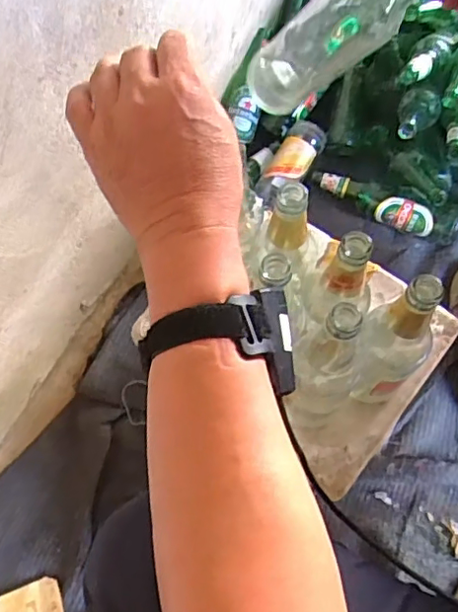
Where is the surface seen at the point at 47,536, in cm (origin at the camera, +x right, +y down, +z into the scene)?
(-26.3, 33.4, 82.6)

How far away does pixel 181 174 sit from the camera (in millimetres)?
321

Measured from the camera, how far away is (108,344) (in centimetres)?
90.6

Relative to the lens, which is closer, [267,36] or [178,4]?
[178,4]

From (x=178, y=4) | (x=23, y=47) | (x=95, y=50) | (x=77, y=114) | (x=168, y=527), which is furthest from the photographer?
(x=178, y=4)

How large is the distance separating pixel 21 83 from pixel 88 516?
57.3 cm

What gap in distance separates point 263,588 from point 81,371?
0.740 meters

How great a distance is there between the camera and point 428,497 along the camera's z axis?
85.4 cm

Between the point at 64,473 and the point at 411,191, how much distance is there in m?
0.712

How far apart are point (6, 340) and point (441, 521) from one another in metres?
0.668

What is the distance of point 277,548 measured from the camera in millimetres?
270

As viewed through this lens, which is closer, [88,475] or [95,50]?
[95,50]

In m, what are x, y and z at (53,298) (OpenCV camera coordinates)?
(-0.259, -0.011, 0.844)

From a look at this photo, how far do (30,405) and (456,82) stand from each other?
835 mm

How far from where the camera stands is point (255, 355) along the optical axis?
1.021 feet

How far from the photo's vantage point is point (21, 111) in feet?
1.984

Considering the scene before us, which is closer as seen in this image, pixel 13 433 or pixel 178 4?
pixel 178 4

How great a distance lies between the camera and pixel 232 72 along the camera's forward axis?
104.6 cm

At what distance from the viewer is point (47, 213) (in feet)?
2.399

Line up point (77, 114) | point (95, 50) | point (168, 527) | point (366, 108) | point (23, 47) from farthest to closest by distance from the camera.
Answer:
point (366, 108)
point (95, 50)
point (23, 47)
point (77, 114)
point (168, 527)

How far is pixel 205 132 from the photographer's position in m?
0.323

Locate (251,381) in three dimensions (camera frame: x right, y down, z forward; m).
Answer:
(0.012, 0.040, 0.306)

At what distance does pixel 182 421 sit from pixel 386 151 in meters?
0.920
